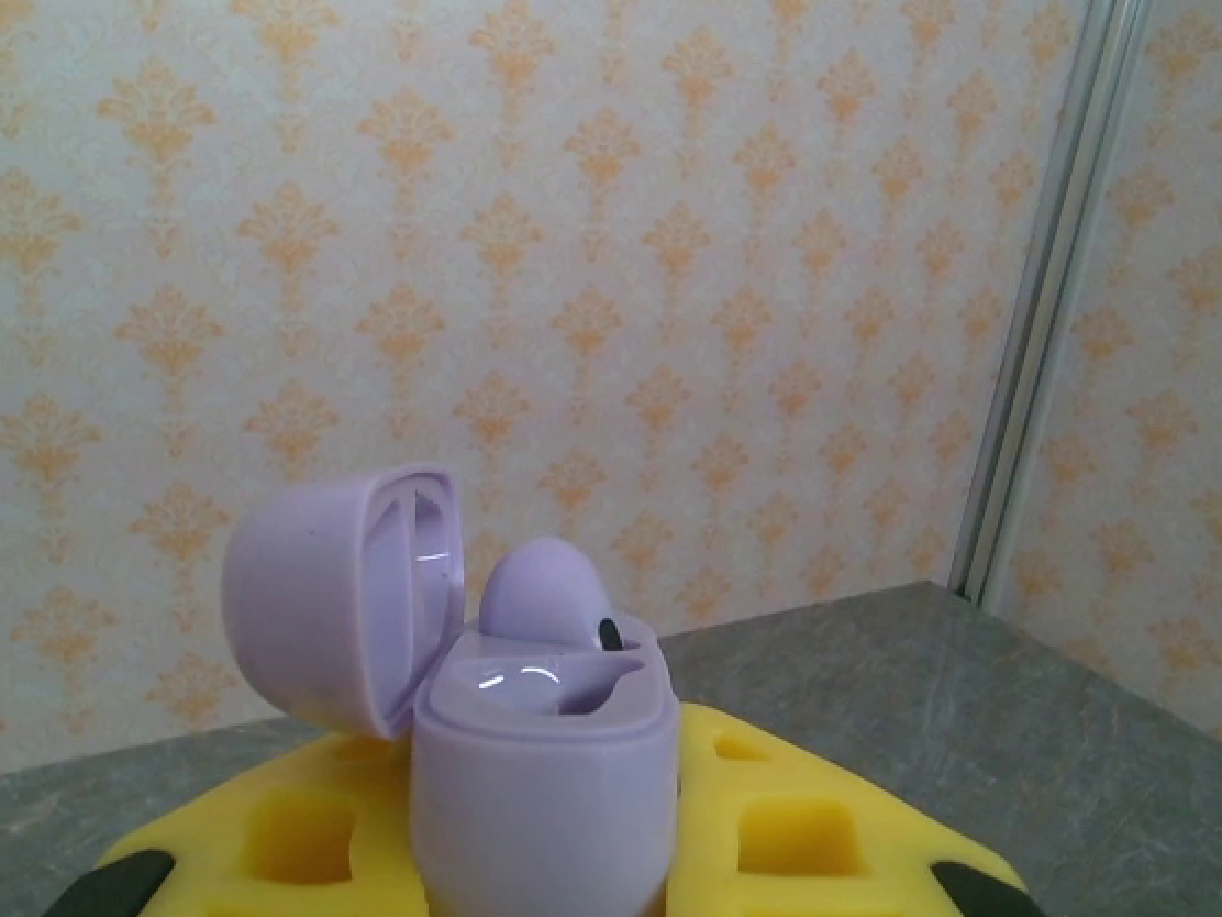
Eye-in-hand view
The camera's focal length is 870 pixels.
**Question:** If I want a cropped picture showing the lid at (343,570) without the orange-patterned wallpaper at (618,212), should I cut from the right or left side? Answer in JSON.
**Answer:** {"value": "right"}

**Question:** If a background remover erased everything farther away than the nearer of the lid and the orange-patterned wallpaper, would the lid survive? Answer in JSON.
**Answer:** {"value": "yes"}

**Question:** Using a depth slice that isolates whichever of the lid and the orange-patterned wallpaper is nearer, would the slice exclude the orange-patterned wallpaper? Answer in JSON.
**Answer:** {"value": "yes"}

**Question:** Which way do you tap the lid, left or right in this view, to close the gap between it and the orange-patterned wallpaper? Answer in JSON.
**Answer:** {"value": "right"}

